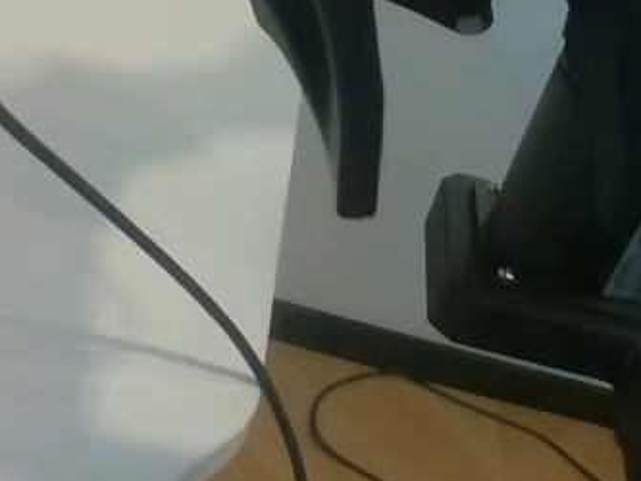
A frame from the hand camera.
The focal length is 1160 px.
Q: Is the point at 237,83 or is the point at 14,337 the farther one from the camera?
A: the point at 237,83
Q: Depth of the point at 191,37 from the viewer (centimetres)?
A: ~61.9 cm
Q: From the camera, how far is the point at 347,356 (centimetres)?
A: ~175.1 cm
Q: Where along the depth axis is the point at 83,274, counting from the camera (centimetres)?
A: ~45.5 cm
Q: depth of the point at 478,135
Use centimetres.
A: ~146.0 cm
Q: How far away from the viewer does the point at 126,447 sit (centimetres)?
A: ~39.8 cm
